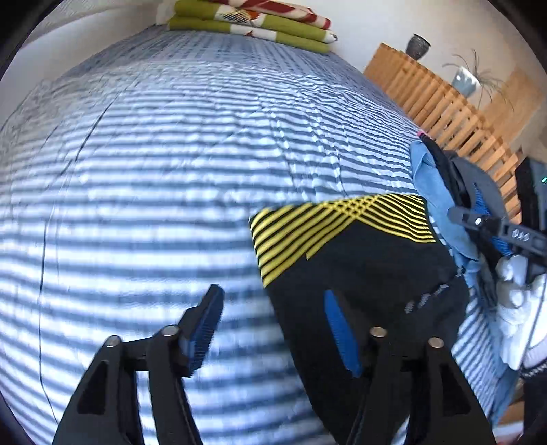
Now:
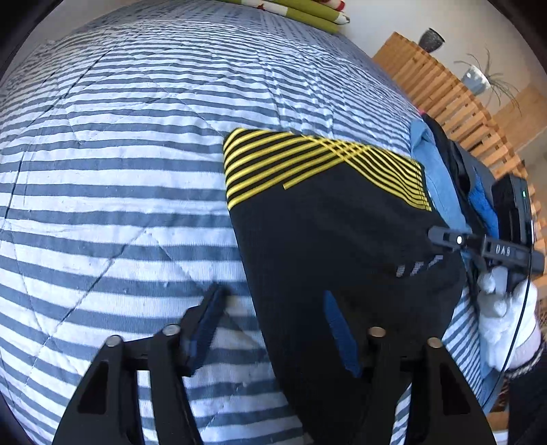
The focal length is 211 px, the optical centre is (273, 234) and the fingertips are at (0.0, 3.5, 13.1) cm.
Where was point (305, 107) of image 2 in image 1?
[313, 158]
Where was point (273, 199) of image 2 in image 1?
[299, 271]
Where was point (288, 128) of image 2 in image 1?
[302, 188]
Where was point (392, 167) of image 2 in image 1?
[398, 210]
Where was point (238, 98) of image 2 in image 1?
[250, 159]
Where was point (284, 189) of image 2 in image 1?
[307, 259]
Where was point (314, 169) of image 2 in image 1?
[330, 234]
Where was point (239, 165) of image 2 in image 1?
[268, 247]
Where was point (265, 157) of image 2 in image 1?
[288, 234]
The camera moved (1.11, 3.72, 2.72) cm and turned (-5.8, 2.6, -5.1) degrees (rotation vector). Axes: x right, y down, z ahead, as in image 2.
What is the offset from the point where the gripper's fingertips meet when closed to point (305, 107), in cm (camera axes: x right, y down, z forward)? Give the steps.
In image 1: (313, 158)
Lens distortion: too large to triangulate
Depth by eye ≈ 22.8 cm
Right of the camera ≈ 3.9 cm
Down from the camera ≈ -15.9 cm
From the fingertips = (right, down, depth) - fingertips = (3.9, -15.9, 22.8) - (0.0, 3.5, 13.1) = (3.9, -19.4, 9.7) cm
Would closing now pinch that exact spot? no
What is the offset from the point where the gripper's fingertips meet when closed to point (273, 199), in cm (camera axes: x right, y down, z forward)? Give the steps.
In image 1: (299, 271)
Lens distortion: small
With the camera's turn undone = (299, 271) rotated by (5.8, -2.6, 5.1) degrees = (287, 251)
Parallax in y = 251 - 199 = 52 px
Pixels from centre = 251 - 234 = 17 px
Depth = (focal length × move down - pixels from centre × move ahead) / parallax = (211 × 3.72 - 17 × 2.72) / 52 = (784.92 - 46.24) / 52 = 738.68 / 52 = 14.2 cm
Right of the camera = (x - centre x) × depth / focal length = (273 - 273) × 14.2 / 211 = 0.0 cm
Down from the camera = (y - centre y) × depth / focal length = (199 - 234) × 14.2 / 211 = -2.4 cm
From the fingertips = (right, down, depth) - fingertips = (0.0, -2.4, 14.2) - (0.0, 3.5, 13.1) = (0.0, -5.9, 1.1) cm
Would closing now pinch that exact spot? no
